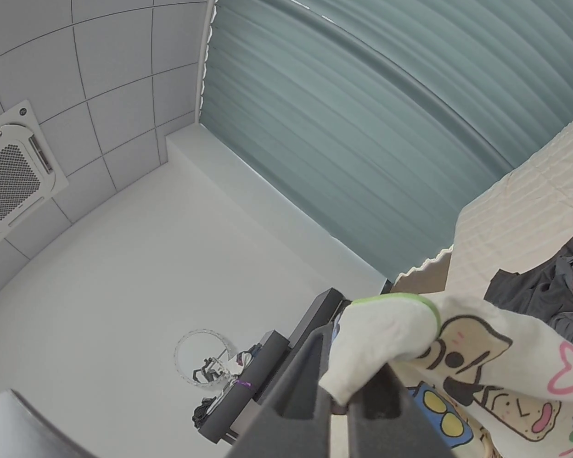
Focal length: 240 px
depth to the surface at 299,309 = 239 cm
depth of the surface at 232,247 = 251 cm
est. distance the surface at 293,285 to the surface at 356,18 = 236 cm
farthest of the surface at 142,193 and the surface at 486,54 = The surface at 142,193
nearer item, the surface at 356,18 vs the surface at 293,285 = The surface at 356,18
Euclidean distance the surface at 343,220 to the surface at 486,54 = 175 cm
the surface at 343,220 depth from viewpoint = 221 cm
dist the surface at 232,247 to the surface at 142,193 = 119 cm
